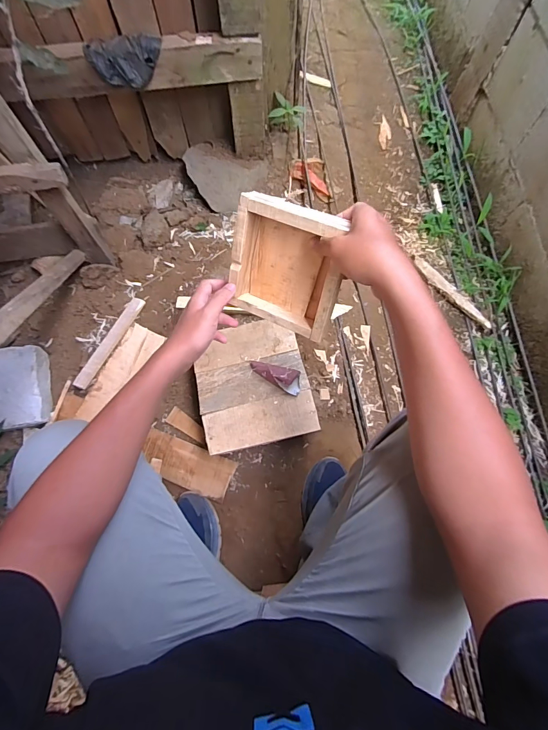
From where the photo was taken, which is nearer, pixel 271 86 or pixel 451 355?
pixel 451 355

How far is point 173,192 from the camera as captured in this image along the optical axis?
1.174 meters

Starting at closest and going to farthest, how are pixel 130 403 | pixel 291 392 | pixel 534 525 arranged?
pixel 534 525 < pixel 130 403 < pixel 291 392

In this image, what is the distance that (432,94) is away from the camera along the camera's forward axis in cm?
130.5

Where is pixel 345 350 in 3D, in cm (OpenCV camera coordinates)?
(18.6, -3.7, 94.3)

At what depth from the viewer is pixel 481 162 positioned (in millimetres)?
1112

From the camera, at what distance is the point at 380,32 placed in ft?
4.697

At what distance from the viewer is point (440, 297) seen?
3.459ft

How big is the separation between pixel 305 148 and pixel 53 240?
0.816 metres

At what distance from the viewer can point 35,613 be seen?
300mm

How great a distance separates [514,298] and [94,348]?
1135 millimetres

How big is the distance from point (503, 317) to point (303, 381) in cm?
62.9

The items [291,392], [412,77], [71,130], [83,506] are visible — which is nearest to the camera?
[83,506]

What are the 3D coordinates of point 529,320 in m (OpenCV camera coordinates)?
(0.652, -0.114, 0.931)

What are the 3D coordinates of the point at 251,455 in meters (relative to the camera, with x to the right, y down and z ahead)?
(-0.050, 0.205, 0.820)

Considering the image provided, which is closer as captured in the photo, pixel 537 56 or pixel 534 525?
pixel 534 525

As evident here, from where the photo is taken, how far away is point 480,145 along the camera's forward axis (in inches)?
43.82

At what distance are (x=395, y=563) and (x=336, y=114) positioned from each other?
4.578ft

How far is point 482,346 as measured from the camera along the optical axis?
99.1 centimetres

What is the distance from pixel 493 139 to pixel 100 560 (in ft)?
4.498

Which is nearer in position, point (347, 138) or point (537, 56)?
point (537, 56)

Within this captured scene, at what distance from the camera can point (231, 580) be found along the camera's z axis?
53.4 centimetres

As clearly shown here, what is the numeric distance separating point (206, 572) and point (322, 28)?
1.869 m
